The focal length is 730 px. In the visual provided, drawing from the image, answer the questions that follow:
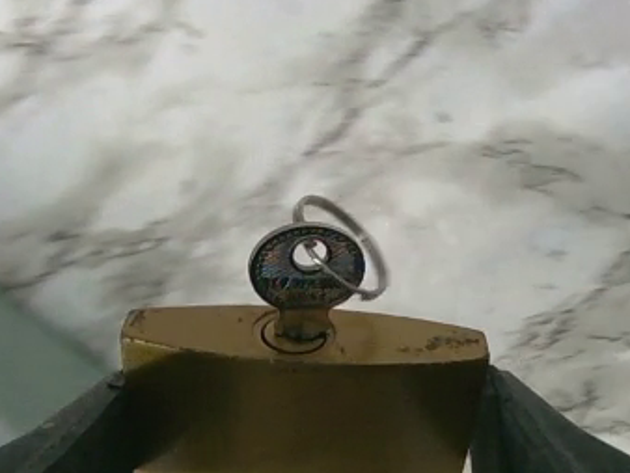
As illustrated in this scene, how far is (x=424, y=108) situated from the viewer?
0.989 feet

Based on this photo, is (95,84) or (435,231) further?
(95,84)

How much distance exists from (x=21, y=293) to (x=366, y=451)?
312mm

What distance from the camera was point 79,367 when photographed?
0.365 m

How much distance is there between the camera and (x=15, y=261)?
15.53 inches

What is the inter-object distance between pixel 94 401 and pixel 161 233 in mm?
239

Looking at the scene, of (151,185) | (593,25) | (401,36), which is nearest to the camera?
(593,25)

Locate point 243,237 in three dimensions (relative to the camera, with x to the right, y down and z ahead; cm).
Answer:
(-3.3, 0.1, 34.1)

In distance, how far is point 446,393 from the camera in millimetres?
131

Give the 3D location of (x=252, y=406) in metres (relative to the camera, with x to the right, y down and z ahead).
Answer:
(-0.011, 0.031, 0.130)

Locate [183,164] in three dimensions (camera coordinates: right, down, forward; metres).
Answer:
(-0.061, -0.033, 0.348)

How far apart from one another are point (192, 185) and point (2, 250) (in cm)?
12.5

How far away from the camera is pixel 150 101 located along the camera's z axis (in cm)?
35.1

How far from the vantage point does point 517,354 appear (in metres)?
0.298

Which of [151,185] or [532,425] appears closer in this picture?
[532,425]

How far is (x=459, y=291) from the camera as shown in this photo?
305 mm

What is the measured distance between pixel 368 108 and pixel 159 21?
10.8 cm

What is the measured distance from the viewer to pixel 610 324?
28.3 cm

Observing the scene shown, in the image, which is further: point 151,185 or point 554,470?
point 151,185

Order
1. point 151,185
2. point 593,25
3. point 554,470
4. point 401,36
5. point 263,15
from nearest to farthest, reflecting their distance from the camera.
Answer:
point 554,470, point 593,25, point 401,36, point 263,15, point 151,185

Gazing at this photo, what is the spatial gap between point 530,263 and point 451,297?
3.6 centimetres

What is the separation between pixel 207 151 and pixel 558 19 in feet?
0.528

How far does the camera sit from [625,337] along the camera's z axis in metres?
0.281
